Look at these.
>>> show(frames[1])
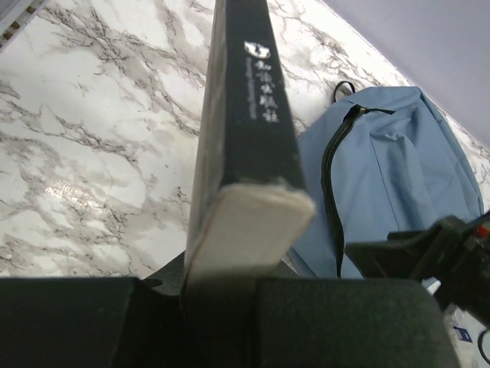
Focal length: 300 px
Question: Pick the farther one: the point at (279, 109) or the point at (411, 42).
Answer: the point at (411, 42)

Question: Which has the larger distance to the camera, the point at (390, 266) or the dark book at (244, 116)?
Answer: the point at (390, 266)

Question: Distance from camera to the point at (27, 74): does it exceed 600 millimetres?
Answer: no

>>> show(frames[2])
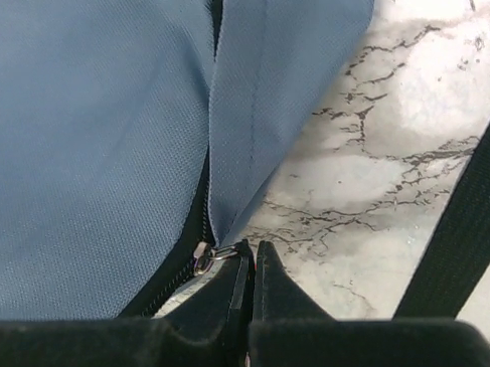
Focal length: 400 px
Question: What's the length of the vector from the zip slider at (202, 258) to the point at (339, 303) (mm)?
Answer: roughly 82 millimetres

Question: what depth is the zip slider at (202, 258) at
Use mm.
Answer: roughly 149 millimetres

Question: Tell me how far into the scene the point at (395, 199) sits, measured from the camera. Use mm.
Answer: roughly 167 millimetres

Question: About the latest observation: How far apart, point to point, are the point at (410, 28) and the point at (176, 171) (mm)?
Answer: roughly 105 millimetres

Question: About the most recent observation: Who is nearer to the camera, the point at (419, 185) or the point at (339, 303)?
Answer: the point at (419, 185)

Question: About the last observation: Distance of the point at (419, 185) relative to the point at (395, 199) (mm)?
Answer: roughly 11 millimetres

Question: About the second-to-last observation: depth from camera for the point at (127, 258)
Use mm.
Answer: roughly 354 millimetres

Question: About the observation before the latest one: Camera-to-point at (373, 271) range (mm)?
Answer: roughly 287 millimetres

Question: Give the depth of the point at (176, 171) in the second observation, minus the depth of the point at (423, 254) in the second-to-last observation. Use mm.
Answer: -82 millimetres

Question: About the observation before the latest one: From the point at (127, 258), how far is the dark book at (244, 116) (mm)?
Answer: roughly 342 millimetres

